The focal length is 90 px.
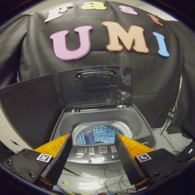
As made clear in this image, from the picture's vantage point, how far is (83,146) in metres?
0.222

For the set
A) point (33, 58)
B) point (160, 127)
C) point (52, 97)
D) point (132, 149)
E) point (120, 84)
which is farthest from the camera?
point (160, 127)

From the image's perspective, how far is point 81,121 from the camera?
436 mm

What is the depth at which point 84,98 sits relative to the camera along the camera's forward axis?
1.404 ft

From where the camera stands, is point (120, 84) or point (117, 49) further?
point (117, 49)

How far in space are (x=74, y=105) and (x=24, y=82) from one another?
0.292m

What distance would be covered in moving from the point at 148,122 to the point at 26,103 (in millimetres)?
995

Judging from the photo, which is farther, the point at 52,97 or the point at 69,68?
the point at 69,68

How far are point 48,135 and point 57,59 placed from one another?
54.0 centimetres

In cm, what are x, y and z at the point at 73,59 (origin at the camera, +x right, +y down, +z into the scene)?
(-15.9, -28.9, 52.4)

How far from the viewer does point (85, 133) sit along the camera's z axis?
472 mm

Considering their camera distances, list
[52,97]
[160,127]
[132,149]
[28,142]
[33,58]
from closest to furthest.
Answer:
[132,149], [28,142], [52,97], [33,58], [160,127]

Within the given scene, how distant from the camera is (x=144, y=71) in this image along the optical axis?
1.828 ft

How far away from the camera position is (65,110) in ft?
1.428

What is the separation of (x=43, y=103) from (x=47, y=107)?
0.108 ft

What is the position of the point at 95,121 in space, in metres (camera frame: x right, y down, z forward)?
(-0.012, 0.144, 0.445)

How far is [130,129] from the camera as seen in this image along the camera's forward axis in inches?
14.78

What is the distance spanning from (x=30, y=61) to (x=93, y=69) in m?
0.525

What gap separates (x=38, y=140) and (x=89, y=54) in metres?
0.575

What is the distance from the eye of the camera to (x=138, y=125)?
1.027ft

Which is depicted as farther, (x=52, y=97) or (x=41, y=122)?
(x=52, y=97)

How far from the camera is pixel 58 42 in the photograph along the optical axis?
0.456 meters

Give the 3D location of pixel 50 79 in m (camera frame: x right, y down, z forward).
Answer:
(-0.209, -0.098, 0.350)
